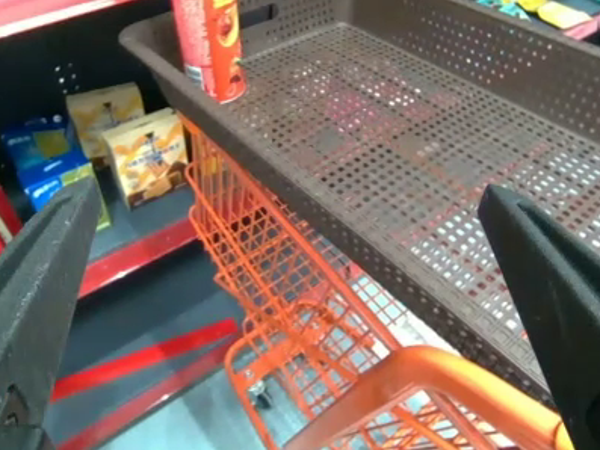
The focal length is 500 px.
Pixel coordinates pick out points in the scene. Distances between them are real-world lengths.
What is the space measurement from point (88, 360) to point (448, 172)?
848 mm

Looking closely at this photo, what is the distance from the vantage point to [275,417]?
105.0 cm

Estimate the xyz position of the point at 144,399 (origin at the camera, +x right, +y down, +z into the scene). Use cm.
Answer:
(-32.3, 36.0, 99.8)

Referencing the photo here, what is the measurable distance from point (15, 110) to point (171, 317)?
0.54 m

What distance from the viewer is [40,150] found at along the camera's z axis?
0.71 meters

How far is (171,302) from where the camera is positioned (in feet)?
3.57

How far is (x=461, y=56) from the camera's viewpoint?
58.3 centimetres

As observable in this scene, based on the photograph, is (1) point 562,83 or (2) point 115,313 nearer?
(1) point 562,83

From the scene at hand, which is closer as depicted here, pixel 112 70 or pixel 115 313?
pixel 112 70

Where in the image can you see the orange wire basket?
(277, 316)

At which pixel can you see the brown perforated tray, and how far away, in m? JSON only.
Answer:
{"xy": [504, 44], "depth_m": 0.542}

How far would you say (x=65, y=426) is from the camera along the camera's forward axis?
934mm

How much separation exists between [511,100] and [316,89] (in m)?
0.21

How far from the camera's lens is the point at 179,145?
76.6 cm

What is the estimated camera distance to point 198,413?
3.507 ft

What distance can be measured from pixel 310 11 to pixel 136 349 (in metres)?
0.76

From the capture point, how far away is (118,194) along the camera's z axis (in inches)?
31.44

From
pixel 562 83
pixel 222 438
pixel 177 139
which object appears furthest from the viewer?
pixel 222 438

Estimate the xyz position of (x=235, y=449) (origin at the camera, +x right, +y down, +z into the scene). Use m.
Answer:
(-0.138, 0.467, 1.026)
